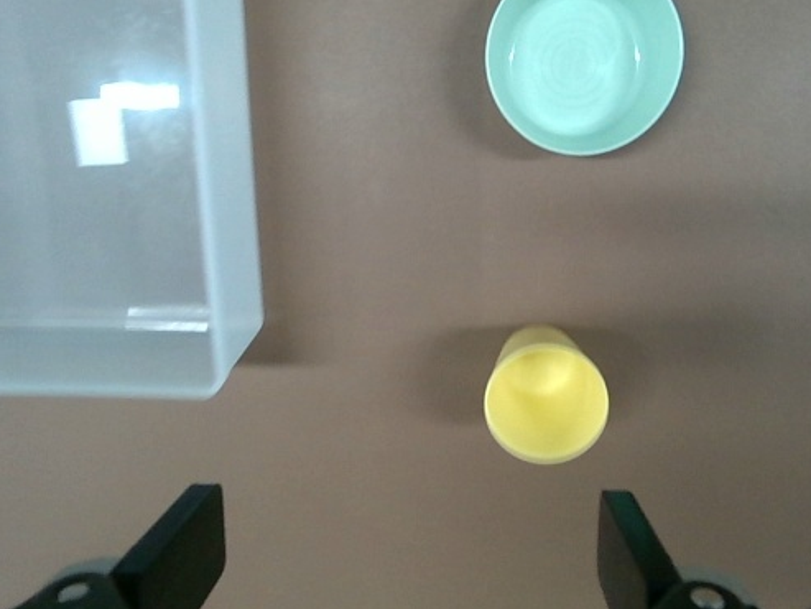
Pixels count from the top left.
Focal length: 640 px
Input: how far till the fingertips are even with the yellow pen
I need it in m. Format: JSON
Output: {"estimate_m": null}
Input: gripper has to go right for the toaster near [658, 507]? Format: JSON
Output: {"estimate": null}
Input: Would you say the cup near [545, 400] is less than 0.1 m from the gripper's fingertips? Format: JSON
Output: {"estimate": false}
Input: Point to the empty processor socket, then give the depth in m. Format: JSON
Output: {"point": null, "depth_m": null}
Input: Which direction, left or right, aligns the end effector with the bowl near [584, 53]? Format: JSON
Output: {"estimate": "right"}
